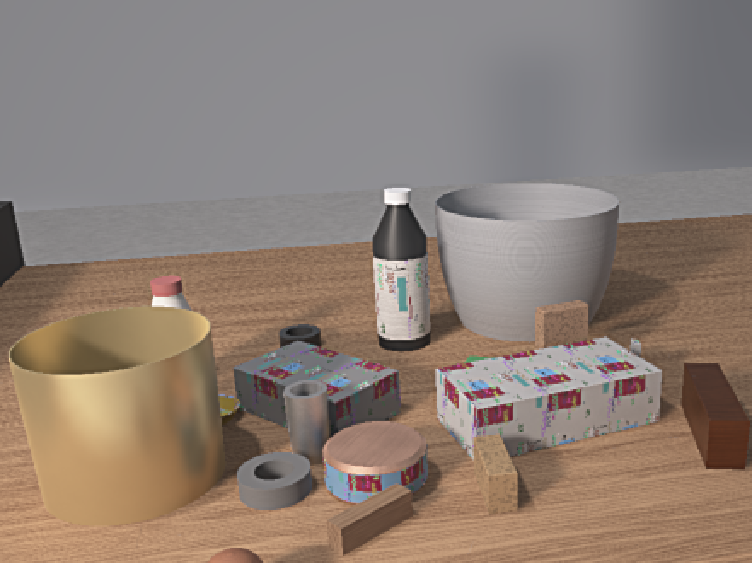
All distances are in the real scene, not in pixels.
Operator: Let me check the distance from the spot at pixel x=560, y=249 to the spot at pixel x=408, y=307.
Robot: about 7 in
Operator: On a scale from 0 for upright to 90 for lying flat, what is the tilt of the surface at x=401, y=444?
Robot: about 90°
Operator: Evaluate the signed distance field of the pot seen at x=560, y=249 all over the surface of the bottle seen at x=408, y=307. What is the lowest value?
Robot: about 1 in
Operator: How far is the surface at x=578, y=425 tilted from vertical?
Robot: about 0°
